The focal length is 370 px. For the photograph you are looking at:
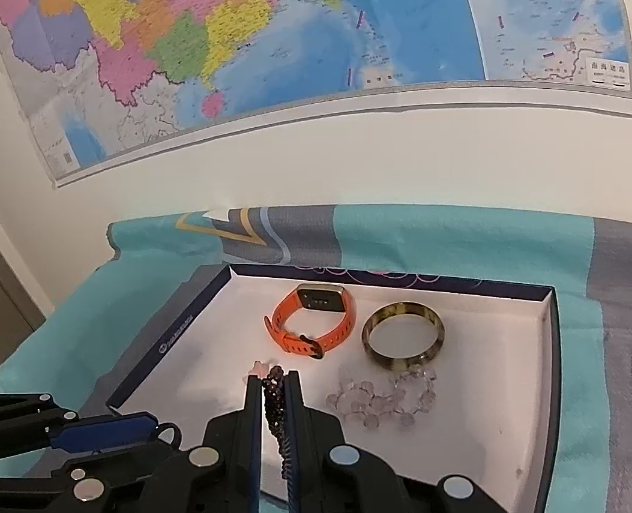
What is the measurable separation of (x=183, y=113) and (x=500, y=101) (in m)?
0.336

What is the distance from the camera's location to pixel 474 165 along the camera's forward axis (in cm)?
29.6

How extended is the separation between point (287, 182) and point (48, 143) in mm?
530

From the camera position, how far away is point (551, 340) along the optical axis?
20.5 cm

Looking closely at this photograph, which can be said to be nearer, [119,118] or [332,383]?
[332,383]

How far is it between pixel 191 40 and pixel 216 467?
15.62 inches

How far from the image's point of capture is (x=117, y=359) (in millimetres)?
329

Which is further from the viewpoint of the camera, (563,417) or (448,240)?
(448,240)

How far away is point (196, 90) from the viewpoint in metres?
0.366

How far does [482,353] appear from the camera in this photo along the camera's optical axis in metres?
0.233

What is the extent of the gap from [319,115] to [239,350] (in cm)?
22.7

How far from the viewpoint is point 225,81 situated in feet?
1.140

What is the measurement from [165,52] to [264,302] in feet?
0.994

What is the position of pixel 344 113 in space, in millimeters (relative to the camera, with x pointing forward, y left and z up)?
(322, -29, 132)

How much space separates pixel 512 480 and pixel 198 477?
7.11 inches

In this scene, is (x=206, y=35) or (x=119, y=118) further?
(x=119, y=118)

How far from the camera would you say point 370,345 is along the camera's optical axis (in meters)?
0.256

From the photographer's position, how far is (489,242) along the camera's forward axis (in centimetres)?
30.3

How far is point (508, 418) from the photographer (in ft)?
0.616

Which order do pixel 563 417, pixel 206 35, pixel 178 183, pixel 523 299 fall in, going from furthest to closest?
pixel 178 183, pixel 206 35, pixel 523 299, pixel 563 417

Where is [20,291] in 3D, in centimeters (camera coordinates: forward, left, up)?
(110.2, 115.3, -11.0)

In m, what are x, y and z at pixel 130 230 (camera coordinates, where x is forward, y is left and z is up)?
(0.543, 0.298, 0.048)

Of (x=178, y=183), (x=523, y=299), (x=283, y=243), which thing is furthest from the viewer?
(x=178, y=183)
